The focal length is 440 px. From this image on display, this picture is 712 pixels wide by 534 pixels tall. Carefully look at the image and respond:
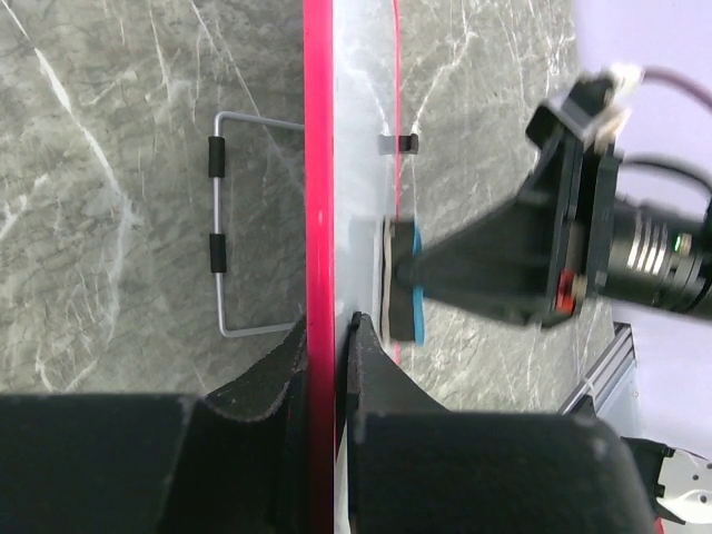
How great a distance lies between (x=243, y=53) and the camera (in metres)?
0.301

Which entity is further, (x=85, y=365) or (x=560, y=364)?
(x=560, y=364)

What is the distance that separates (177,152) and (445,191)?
0.863ft

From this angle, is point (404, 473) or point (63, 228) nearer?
point (404, 473)

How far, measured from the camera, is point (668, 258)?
0.220 meters

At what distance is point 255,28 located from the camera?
1.001 ft

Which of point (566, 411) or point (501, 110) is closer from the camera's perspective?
point (501, 110)

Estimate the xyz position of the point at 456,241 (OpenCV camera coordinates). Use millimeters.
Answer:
(57, -15, 242)

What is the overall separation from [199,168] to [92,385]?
5.81 inches

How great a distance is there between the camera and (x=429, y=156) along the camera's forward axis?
0.424 meters

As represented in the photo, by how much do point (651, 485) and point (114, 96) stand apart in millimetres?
638

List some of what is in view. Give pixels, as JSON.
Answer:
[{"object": "wire stand", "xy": [219, 236]}]

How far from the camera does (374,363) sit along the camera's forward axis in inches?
3.84

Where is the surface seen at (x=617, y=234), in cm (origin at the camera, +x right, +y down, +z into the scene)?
(13.6, -1.8, 22.3)

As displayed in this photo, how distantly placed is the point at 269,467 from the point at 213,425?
0.020 meters

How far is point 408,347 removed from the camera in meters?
0.419

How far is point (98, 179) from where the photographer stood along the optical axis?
0.818ft

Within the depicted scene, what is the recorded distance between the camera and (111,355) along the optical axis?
258 millimetres
